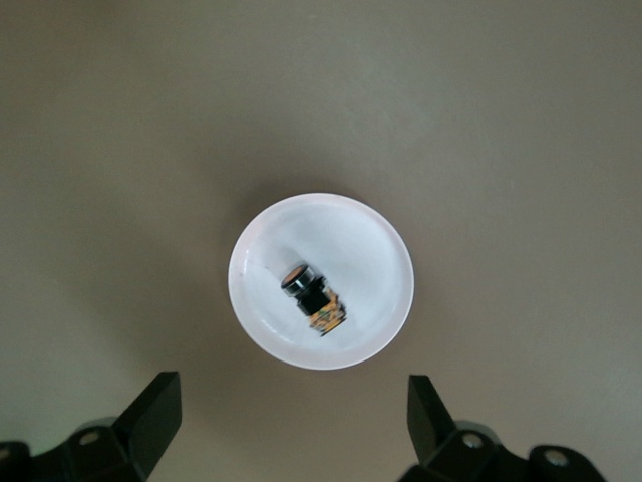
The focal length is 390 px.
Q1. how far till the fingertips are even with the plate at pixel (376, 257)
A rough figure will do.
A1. 22cm from the fingertips.

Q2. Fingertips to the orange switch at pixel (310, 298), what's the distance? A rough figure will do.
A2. The orange switch at pixel (310, 298) is 21cm away.

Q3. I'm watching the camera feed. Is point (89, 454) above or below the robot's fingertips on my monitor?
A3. In the photo, point (89, 454) is below the robot's fingertips.

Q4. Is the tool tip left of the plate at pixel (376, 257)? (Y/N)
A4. Y

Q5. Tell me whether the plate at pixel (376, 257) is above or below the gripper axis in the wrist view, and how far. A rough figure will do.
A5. Around 2cm up, I think.

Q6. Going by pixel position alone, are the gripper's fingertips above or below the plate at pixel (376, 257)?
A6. In the picture, the gripper's fingertips are below the plate at pixel (376, 257).

